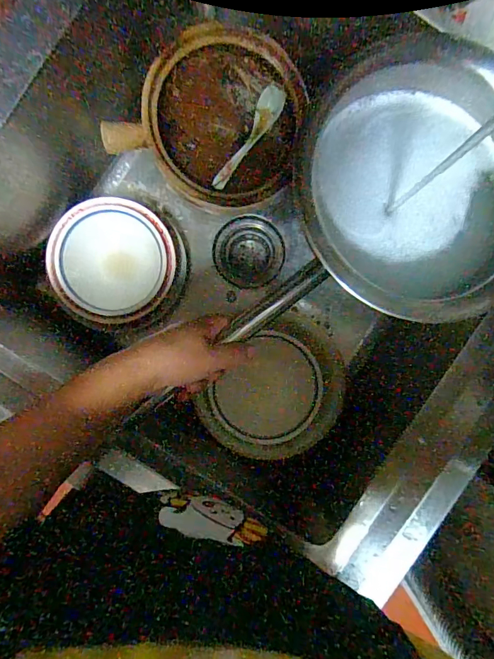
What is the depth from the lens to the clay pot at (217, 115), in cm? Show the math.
Opposite edges: (143, 82), (291, 168)
Physical size across the line of sight ≈ 23.5 cm
Size in the image = √((291 − 143)² + (168 − 82)²) = 171 px
Focal length ≈ 410 px
Distance from the camera = focal length × physical size / size in the image = 410 × 23.5 / 171 = 56.3 cm
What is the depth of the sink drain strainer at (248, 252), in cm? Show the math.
Opposite edges: (248, 215), (248, 289)
Physical size across the line of sight ≈ 11.5 cm
Size in the image = 289 − 215 = 74 px
Distance from the camera = focal length × physical size / size in the image = 410 × 11.5 / 74 = 63.7 cm
